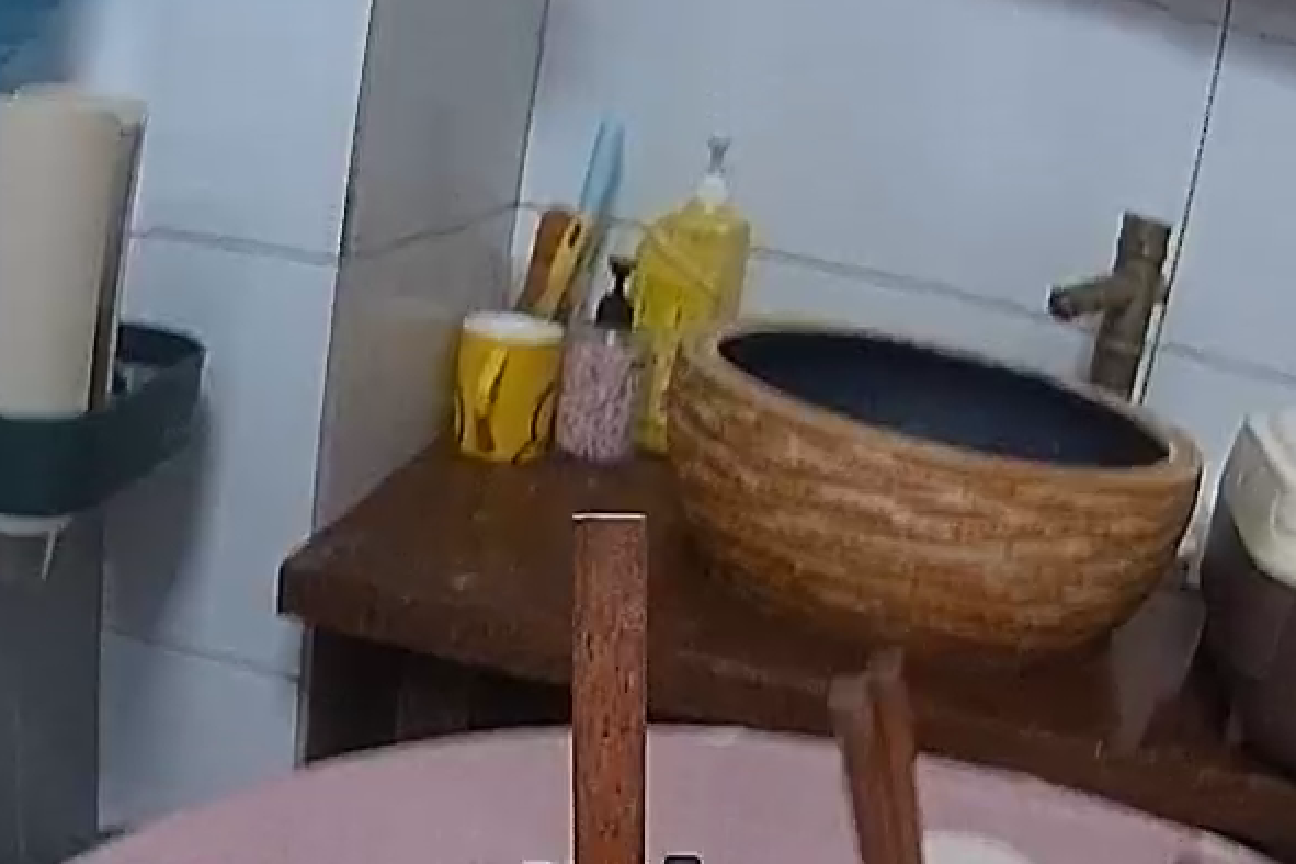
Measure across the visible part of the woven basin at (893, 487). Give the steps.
Real size: about 34.0 cm
Edge pixels: (669, 433), (1168, 560)
Size in pixels = sqrt((1168 - 669)^2 + (560 - 433)^2) = 515 px
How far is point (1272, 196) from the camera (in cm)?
105.8
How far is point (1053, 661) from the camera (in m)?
0.868
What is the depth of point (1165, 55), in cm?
103.9
